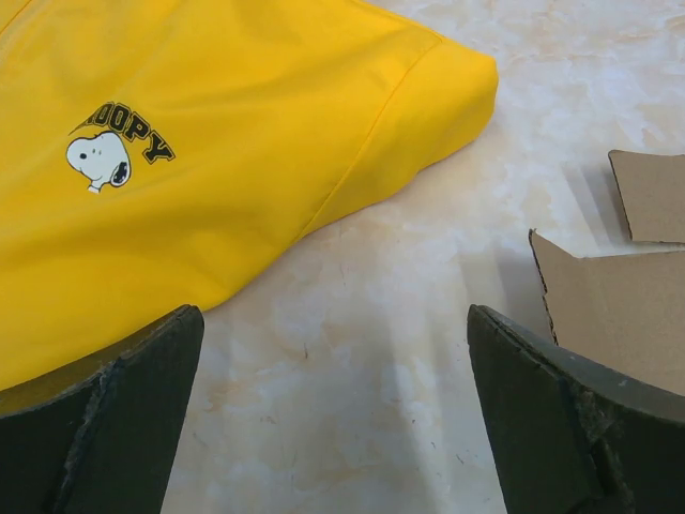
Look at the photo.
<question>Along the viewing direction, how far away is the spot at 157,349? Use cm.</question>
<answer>Roughly 11.1 cm.</answer>
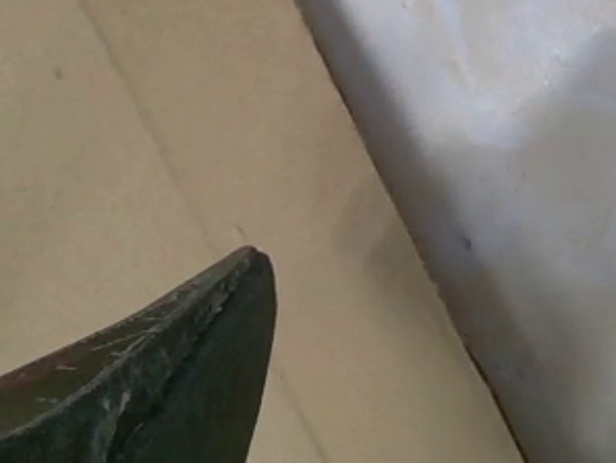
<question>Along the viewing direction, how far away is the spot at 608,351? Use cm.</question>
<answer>Roughly 15.6 cm.</answer>
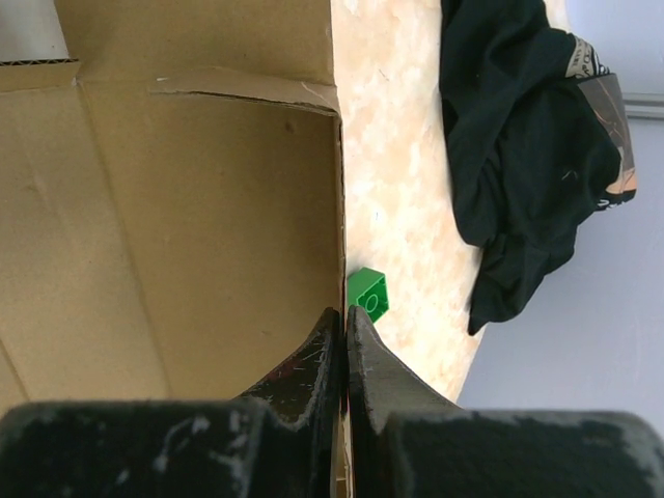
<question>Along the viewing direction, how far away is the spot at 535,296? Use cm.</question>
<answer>Roughly 60.7 cm.</answer>
